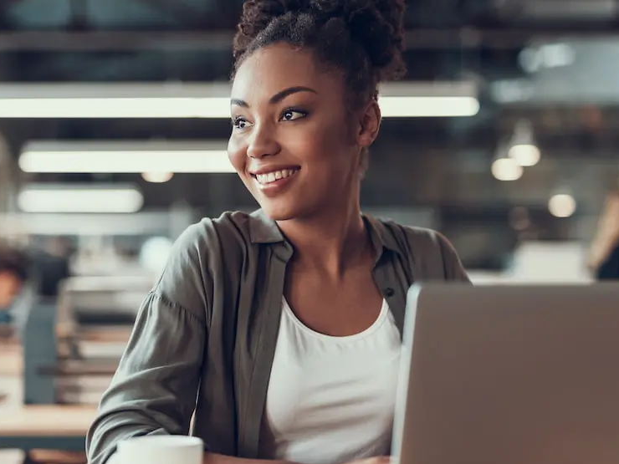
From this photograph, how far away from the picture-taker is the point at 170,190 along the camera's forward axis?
16.1m

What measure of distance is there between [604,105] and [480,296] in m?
14.3

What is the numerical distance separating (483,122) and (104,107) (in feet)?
31.8

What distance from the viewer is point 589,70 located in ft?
39.6

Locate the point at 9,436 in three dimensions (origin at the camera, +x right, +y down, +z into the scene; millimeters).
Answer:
(-846, 578, 2792)

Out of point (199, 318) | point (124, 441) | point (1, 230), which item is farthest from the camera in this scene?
point (1, 230)

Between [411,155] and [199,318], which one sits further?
[411,155]

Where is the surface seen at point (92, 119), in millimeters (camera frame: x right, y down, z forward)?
(-3384, -1761, 15461)

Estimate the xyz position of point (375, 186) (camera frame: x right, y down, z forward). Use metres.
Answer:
(1.02, -0.71, 15.52)

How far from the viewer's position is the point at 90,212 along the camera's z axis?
53.3ft

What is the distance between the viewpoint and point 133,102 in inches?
215

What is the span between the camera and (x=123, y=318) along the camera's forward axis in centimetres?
585

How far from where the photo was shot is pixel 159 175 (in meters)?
13.7

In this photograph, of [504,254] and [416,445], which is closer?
[416,445]

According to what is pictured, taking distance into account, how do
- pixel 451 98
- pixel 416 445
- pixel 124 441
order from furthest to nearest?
pixel 451 98, pixel 124 441, pixel 416 445

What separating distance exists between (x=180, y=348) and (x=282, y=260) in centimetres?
23

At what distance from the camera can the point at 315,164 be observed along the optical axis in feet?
4.72

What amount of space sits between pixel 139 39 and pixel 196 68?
599 cm

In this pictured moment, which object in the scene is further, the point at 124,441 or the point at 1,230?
the point at 1,230

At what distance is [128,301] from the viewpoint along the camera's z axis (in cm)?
605

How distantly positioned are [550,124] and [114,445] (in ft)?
46.0

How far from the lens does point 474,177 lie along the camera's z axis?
15.2 meters

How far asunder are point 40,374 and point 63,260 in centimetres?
320
